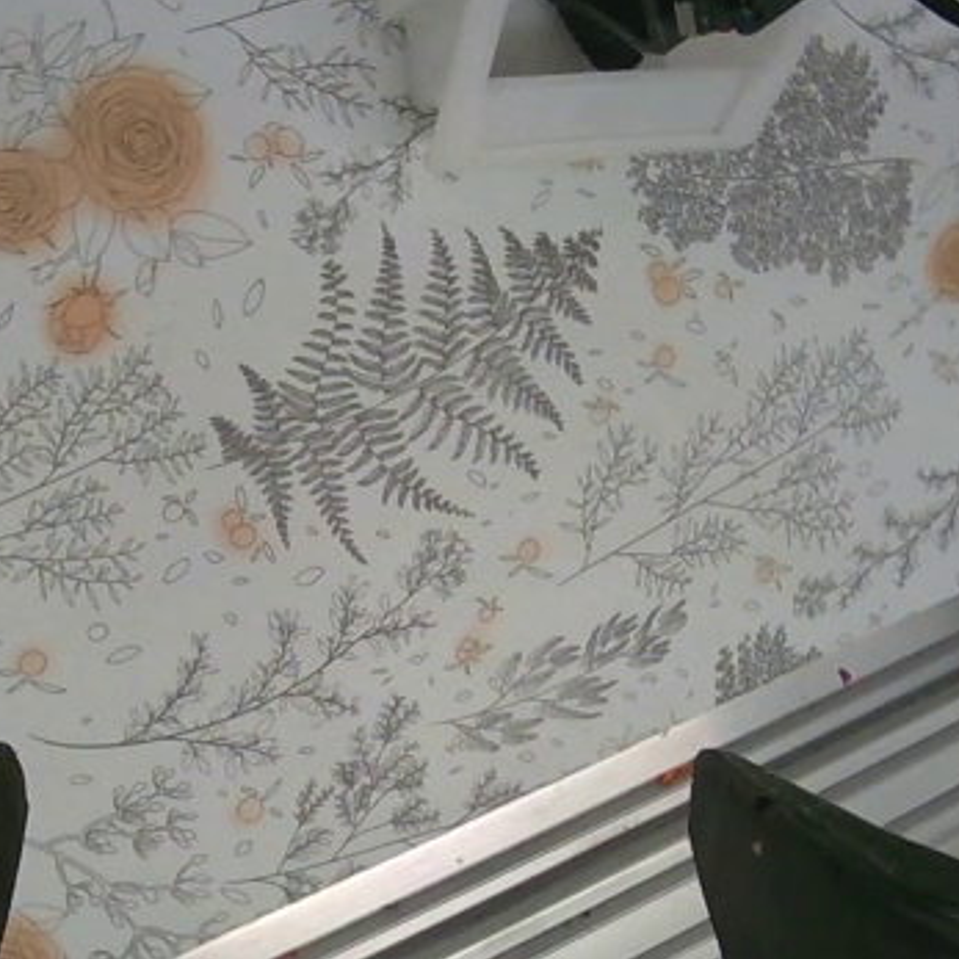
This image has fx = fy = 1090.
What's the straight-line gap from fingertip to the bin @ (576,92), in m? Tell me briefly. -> The separation between the fingertips and the bin @ (576,92) measures 0.266m.
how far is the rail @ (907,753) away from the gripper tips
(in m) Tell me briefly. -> Measured at the fingertips, my distance to the rail @ (907,753) is 0.409m.
